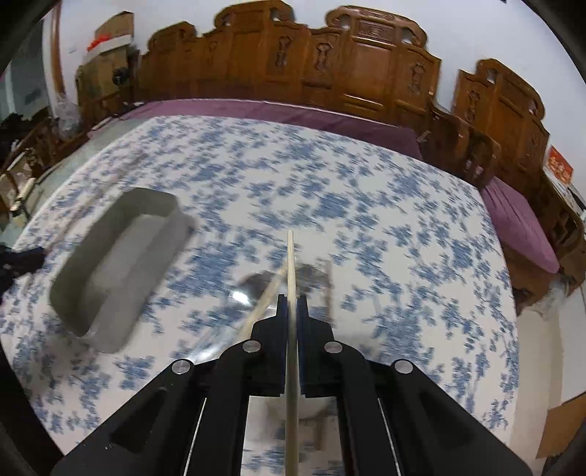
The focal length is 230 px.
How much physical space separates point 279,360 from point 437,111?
0.989 m

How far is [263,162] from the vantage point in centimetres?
40.6

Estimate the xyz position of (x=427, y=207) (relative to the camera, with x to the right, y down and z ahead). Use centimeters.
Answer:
(25.0, -7.2, 35.7)

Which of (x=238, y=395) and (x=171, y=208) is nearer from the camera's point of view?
(x=238, y=395)

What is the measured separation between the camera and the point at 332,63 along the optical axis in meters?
0.849

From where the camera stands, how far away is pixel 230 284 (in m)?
0.245

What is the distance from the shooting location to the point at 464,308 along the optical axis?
0.232 metres

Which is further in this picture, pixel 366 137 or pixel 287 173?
pixel 366 137

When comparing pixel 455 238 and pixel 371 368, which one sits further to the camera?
pixel 455 238

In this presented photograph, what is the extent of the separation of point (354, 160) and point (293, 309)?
1.319 feet

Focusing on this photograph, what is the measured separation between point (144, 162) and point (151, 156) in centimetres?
2.7

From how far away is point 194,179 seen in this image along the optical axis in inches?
14.43

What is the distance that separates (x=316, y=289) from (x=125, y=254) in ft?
0.865

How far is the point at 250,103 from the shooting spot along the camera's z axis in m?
1.000

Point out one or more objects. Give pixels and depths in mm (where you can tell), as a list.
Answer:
- tray [110, 271]: 235 mm
- pale chopstick [291, 264]

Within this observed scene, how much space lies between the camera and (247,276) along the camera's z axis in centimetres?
25.2

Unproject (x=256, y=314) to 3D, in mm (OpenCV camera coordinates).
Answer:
(-36, 70, 224)

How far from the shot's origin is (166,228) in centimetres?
22.8
